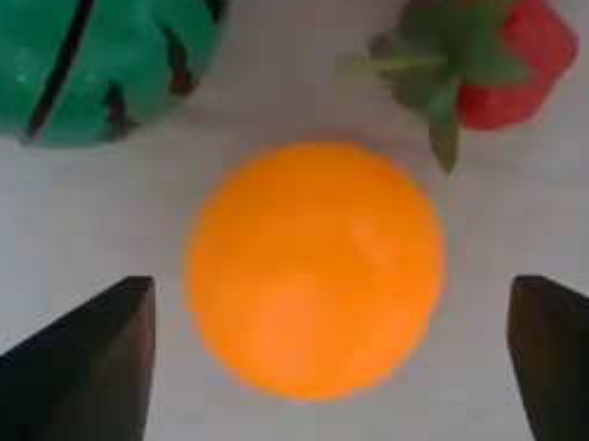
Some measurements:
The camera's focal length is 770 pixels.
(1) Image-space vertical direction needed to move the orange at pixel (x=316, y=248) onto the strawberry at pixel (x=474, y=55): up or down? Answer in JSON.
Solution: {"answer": "up"}
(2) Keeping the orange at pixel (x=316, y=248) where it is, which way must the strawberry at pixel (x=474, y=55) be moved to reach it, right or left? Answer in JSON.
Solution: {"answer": "left"}
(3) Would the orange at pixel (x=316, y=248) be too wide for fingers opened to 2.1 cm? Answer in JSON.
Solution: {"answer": true}
